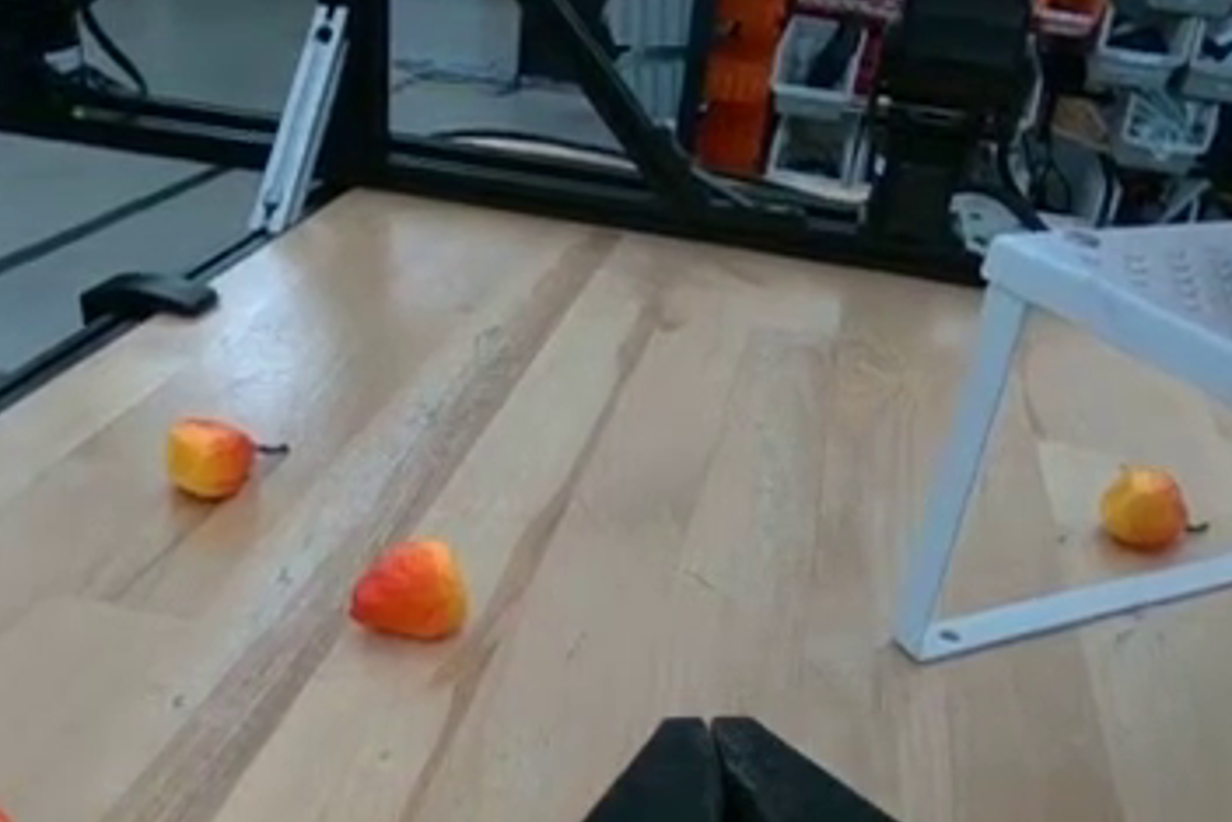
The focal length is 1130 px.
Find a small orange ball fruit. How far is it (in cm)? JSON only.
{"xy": [414, 603], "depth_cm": 34.6}
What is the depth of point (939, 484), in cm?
33.7
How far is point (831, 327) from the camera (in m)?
0.618
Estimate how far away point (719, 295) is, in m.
0.645
